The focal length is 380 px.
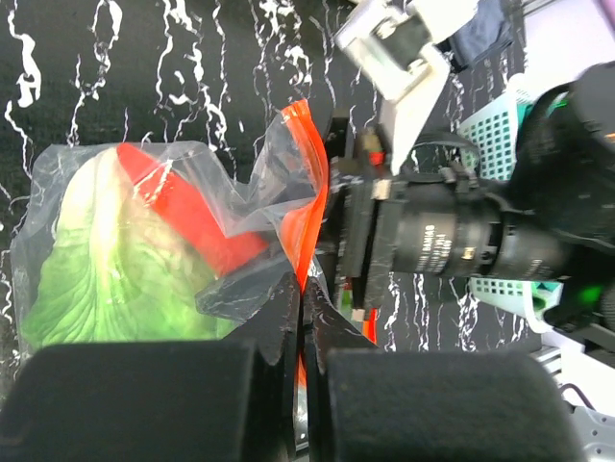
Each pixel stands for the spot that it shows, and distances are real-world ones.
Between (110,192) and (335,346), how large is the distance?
205 millimetres

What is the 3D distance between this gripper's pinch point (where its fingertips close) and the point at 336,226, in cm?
3.6

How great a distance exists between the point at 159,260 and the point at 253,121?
0.20 meters

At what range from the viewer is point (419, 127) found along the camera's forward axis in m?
0.17

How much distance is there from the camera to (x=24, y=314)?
9.99 inches

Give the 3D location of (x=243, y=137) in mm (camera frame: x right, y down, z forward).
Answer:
(-64, -95, 367)

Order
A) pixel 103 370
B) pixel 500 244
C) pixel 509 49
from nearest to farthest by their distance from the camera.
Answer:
pixel 103 370 < pixel 500 244 < pixel 509 49

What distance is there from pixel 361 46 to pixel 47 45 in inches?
10.08

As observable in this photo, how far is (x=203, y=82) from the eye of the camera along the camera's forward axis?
34.5 centimetres

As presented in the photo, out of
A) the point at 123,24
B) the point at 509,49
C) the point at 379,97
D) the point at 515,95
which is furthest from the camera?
the point at 509,49

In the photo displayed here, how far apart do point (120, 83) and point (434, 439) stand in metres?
0.35

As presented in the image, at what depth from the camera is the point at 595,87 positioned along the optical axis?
0.440 feet

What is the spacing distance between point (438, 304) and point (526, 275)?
350 millimetres

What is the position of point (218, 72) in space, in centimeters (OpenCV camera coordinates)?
(-8.6, -15.4, 35.5)

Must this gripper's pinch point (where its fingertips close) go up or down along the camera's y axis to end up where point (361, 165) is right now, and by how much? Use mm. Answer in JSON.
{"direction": "up", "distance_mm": 48}

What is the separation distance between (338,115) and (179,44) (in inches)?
7.96

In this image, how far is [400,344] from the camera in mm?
482

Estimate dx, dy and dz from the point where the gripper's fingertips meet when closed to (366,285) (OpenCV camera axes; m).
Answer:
(0.032, 0.007, 0.043)

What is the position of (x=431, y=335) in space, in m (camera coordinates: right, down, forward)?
(0.172, 0.140, 0.521)

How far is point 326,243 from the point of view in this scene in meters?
0.17

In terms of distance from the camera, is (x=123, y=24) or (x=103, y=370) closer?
(x=103, y=370)

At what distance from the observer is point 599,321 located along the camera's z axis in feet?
0.59

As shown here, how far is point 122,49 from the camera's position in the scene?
1.002ft

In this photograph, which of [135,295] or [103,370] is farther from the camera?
[135,295]

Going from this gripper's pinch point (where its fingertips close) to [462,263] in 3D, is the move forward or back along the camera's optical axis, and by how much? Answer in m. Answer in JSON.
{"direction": "forward", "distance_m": 0.045}

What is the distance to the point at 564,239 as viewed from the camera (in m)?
0.17

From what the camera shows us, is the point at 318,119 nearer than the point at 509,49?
Yes
